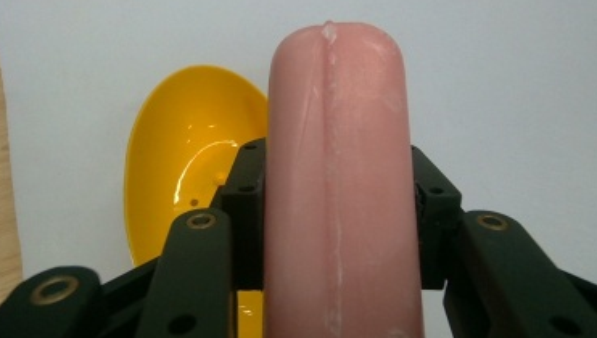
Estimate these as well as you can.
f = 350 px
Input: I'd like the distance from the camera to the sausage at pixel x=341, y=216.
Output: 7.1 cm.
Input: I'd like the distance from the camera to the yellow bowl at pixel x=192, y=152.
Output: 17.3 cm.
Input: I'd like the distance from the camera to pixel x=242, y=97.
Output: 16.7 cm.
Input: I'd like the distance from the camera to pixel x=301, y=98.
Output: 8.0 cm.
Input: I'd like the distance from the camera to pixel x=137, y=181.
Output: 14.3 cm.
Input: I'd like the distance from the camera to pixel x=201, y=15.
Output: 25.1 cm.
Input: Identify the one closer to the camera: pixel x=378, y=137 or pixel x=335, y=13.
Output: Pixel x=378, y=137.
